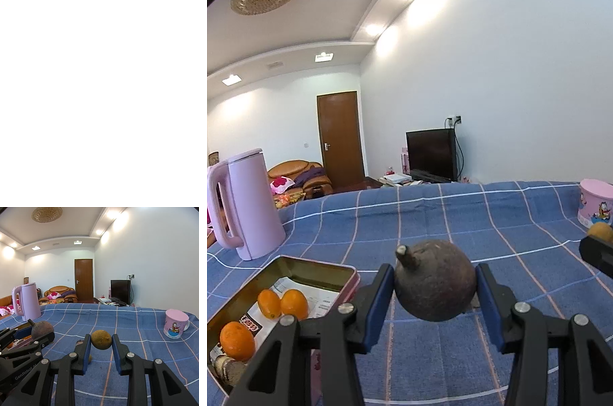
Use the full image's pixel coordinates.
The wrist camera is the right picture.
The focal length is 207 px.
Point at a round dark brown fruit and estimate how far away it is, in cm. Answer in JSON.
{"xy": [437, 282], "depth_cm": 9.7}
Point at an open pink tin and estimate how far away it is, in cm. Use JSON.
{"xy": [318, 267], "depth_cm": 22.3}
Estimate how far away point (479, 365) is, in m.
0.139
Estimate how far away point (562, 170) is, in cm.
100.6
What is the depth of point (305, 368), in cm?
5.0
